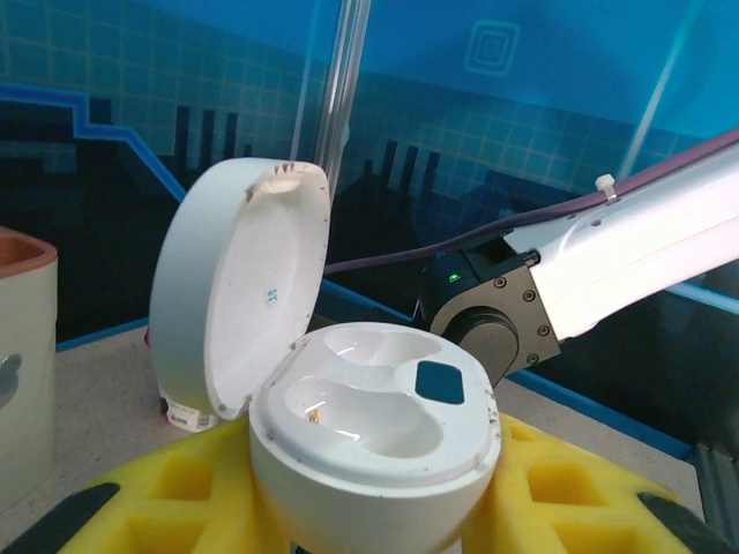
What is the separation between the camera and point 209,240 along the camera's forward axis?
0.054 m

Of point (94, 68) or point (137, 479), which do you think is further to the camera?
point (94, 68)

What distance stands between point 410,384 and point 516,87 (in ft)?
2.371

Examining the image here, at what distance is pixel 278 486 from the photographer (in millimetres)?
60

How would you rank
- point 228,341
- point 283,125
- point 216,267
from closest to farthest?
point 216,267 → point 228,341 → point 283,125

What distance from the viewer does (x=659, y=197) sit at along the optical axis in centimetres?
22.3

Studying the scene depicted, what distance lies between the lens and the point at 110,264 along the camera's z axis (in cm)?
59.8

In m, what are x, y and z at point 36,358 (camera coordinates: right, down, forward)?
(-0.246, 0.060, 0.328)

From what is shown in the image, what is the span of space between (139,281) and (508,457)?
0.676 m

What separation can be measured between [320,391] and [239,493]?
18mm

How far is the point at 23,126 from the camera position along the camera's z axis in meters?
0.462

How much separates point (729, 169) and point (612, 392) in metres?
0.574

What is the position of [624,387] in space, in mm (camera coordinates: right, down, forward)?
(393, 171, 688)

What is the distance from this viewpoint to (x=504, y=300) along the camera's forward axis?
0.756 ft

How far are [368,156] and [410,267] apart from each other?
8.77 inches

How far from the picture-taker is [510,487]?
61mm

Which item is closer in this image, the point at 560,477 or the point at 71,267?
the point at 560,477

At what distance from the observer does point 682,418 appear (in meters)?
0.654

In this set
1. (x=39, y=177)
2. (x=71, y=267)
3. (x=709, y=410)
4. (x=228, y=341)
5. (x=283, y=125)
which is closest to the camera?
(x=228, y=341)

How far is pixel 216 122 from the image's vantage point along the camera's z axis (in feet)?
2.160

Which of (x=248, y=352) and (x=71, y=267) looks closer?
(x=248, y=352)

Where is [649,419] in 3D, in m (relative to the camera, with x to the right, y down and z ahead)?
(0.426, 0.218, 0.677)

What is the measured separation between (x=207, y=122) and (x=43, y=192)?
0.235 metres
